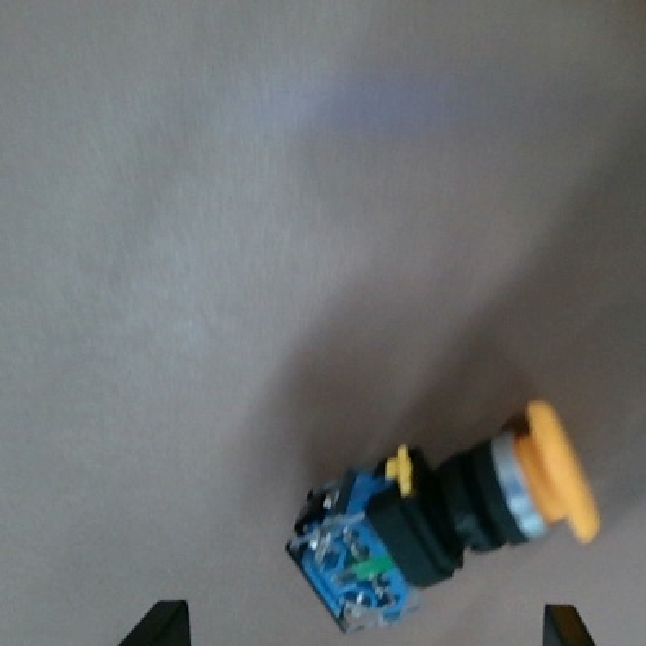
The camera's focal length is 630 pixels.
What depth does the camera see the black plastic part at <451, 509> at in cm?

Estimated at 16.7 centimetres.

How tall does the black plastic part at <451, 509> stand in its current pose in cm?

It's 2.9 centimetres tall.

